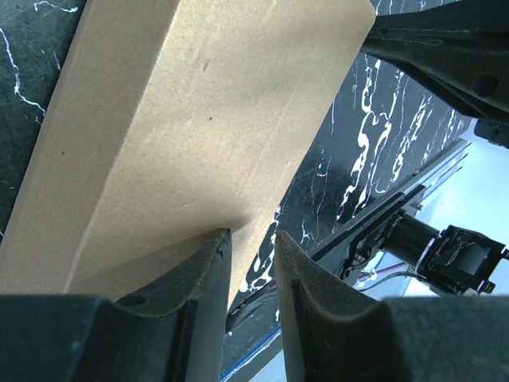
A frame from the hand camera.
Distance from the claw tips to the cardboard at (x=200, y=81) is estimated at 7 cm.
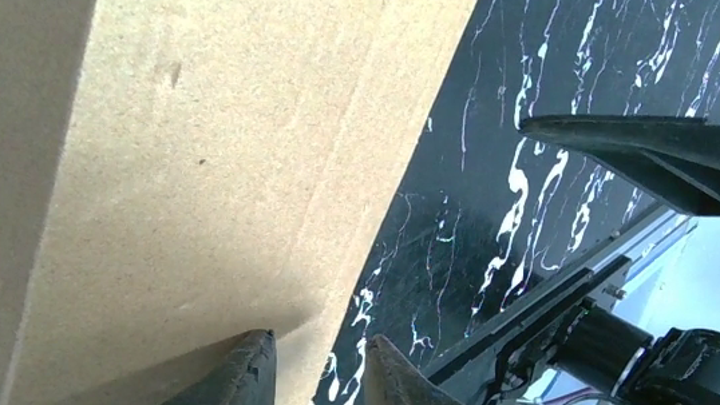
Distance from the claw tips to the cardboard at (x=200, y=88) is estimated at 7 cm.
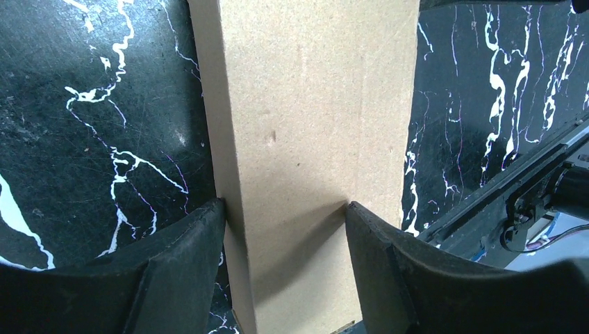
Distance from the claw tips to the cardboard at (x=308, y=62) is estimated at 7 cm.
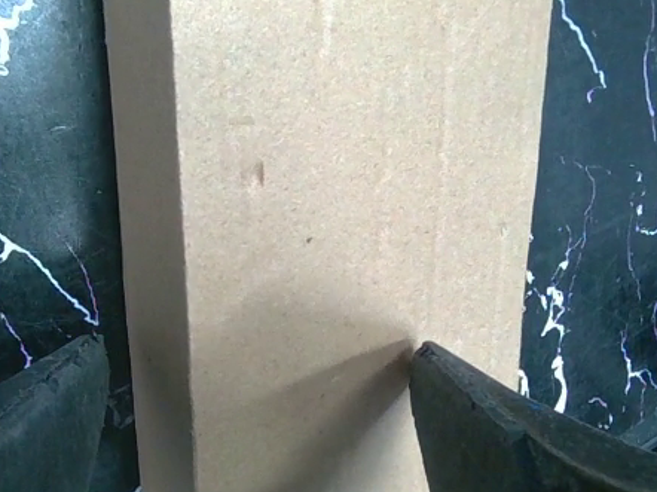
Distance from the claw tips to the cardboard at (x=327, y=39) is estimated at 7 cm.
